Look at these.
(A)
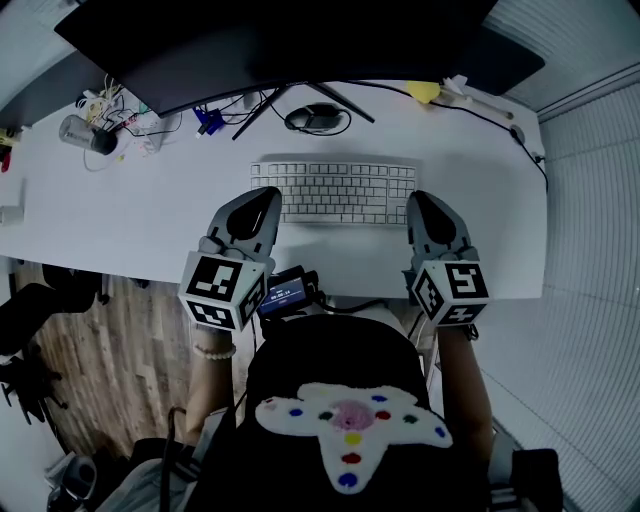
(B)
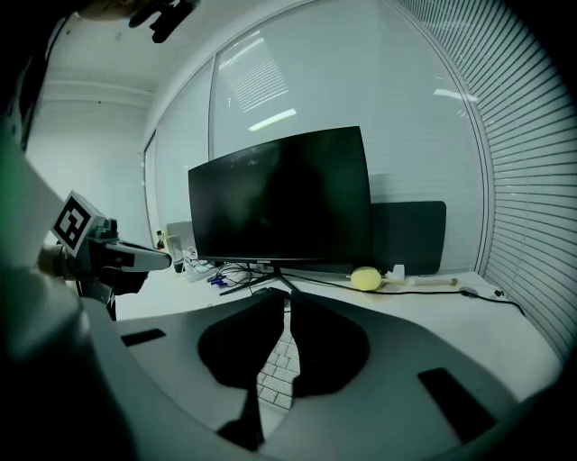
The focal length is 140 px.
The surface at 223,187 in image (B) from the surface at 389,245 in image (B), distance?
59 centimetres
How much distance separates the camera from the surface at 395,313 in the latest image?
24 centimetres
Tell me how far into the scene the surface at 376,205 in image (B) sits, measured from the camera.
38 centimetres
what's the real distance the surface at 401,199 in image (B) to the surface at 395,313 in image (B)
35 centimetres
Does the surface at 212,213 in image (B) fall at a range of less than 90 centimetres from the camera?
Yes
